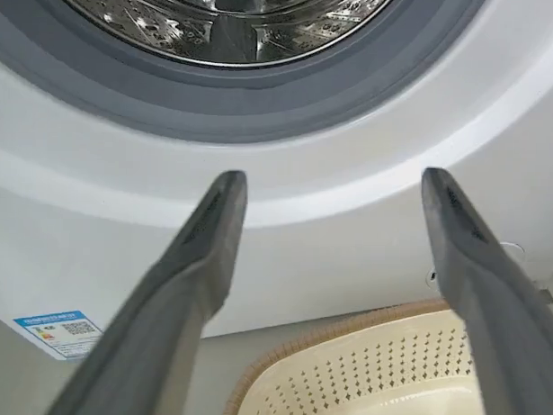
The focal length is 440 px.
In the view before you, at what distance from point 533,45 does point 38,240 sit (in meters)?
0.413

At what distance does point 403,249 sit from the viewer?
0.437m

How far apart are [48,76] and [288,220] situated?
0.674 feet

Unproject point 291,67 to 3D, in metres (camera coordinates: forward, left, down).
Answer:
(0.368, -0.012, -0.119)

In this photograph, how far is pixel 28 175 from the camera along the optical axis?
1.147 feet

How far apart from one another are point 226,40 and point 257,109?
0.305ft

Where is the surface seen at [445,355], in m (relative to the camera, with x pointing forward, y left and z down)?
(0.463, -0.178, 0.157)

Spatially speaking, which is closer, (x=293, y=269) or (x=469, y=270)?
(x=469, y=270)

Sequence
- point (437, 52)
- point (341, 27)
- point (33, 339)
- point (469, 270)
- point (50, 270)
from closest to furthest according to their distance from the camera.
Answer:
1. point (469, 270)
2. point (437, 52)
3. point (341, 27)
4. point (50, 270)
5. point (33, 339)

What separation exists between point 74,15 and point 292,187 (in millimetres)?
213

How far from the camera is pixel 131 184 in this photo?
372 mm

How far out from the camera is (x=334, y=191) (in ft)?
1.256

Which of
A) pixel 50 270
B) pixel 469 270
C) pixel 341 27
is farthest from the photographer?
pixel 50 270

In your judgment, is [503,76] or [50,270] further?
[50,270]

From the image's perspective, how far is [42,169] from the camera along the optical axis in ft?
1.159

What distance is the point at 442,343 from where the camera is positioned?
446 millimetres

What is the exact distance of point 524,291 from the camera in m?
0.066

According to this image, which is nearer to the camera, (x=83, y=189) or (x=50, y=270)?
(x=83, y=189)

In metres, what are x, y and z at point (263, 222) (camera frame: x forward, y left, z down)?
(0.393, 0.012, 0.013)

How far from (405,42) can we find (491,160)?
12.9 cm

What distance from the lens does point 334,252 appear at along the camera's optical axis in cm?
43.1

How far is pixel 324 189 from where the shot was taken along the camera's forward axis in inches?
15.11

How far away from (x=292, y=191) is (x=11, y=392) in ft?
1.504
